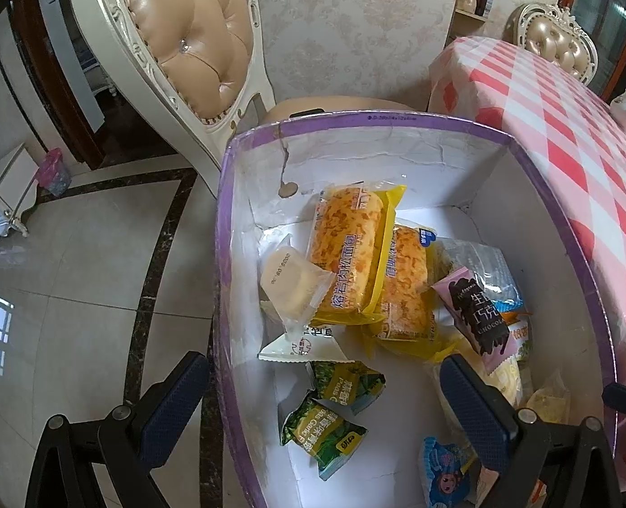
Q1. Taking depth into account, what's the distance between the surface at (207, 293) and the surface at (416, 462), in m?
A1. 0.866 m

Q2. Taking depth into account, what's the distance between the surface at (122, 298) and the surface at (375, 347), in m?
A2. 1.066 m

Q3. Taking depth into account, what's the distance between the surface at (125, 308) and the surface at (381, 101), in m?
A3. 1.108 m

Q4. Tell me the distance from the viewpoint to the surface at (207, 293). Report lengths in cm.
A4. 90.8 cm

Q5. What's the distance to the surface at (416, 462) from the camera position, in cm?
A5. 16.8 cm

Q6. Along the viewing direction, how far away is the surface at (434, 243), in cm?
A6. 23.1 cm

